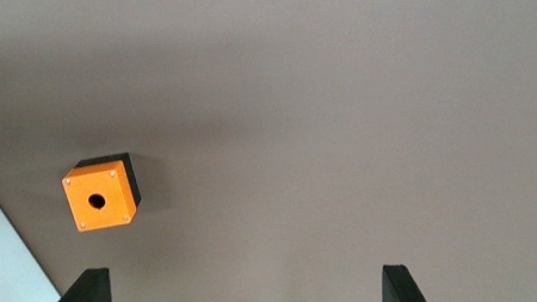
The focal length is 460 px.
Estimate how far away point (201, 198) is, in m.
0.669
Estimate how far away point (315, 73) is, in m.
0.626
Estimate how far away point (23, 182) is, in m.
0.648
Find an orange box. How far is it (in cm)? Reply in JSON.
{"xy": [100, 188], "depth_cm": 58.8}
